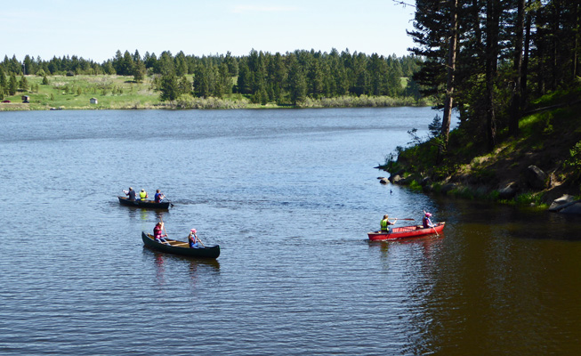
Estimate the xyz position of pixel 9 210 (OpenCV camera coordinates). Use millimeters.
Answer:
(-26284, 3036, 52500)

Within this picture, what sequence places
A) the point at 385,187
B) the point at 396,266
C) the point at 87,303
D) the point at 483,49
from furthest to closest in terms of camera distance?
1. the point at 385,187
2. the point at 483,49
3. the point at 396,266
4. the point at 87,303

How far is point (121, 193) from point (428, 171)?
110 ft

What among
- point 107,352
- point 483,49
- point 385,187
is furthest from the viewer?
point 385,187

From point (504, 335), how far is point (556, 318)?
3.55 meters

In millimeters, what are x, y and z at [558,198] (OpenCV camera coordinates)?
(22339, 1670, 46844)

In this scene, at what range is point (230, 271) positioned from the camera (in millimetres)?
34219

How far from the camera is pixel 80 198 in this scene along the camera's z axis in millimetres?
58312

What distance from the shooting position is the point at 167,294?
3031 centimetres

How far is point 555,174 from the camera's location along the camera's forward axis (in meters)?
48.0

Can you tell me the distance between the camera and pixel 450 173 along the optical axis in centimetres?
5684

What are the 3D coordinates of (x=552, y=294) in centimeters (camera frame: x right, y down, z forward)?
(1360, 604, 2920)

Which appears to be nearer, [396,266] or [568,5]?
[396,266]

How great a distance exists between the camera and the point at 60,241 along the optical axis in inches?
1629

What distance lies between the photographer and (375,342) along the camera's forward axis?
79.2ft

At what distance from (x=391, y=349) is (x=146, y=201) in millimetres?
35703

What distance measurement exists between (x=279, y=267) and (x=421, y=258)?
9.35 meters

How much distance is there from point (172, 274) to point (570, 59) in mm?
49753

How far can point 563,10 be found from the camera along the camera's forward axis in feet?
193

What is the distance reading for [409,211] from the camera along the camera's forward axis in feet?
162

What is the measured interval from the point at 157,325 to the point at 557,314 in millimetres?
18886

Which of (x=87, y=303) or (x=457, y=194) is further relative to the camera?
(x=457, y=194)

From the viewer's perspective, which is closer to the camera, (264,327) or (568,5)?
(264,327)
